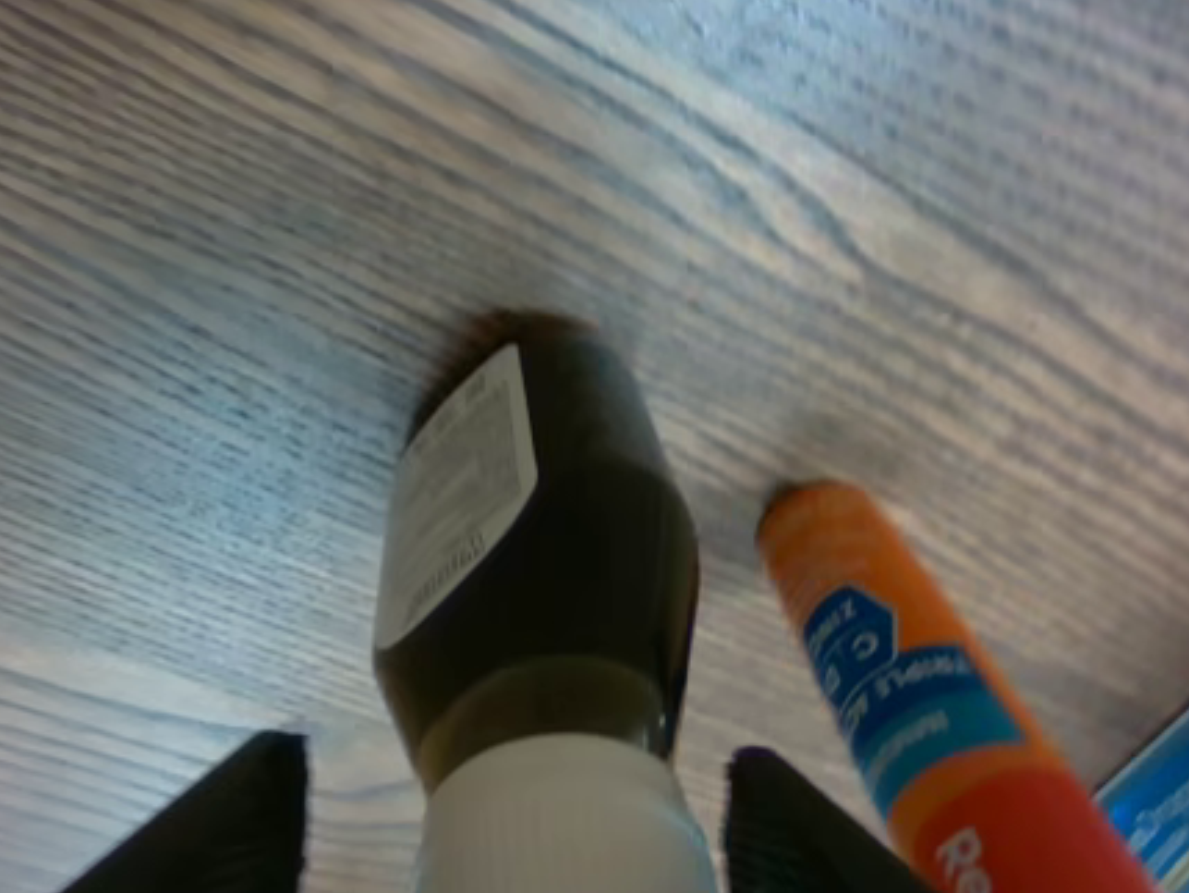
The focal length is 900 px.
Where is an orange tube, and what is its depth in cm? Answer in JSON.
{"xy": [1004, 836], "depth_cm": 11.6}
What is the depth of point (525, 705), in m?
0.096
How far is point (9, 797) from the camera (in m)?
0.220
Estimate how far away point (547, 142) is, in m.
0.147
